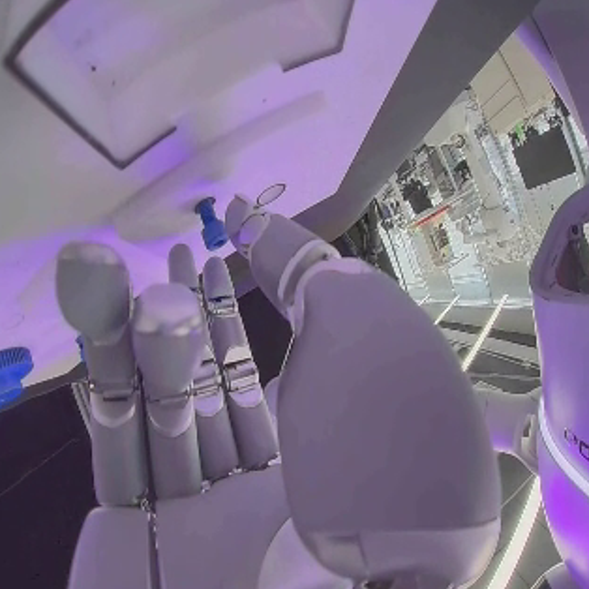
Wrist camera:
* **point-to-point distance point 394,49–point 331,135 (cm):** 6.0
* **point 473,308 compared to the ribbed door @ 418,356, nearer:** no ribbed door in view
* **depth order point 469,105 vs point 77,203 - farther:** point 469,105
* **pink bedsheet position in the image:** pink bedsheet not visible
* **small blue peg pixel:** 211,220
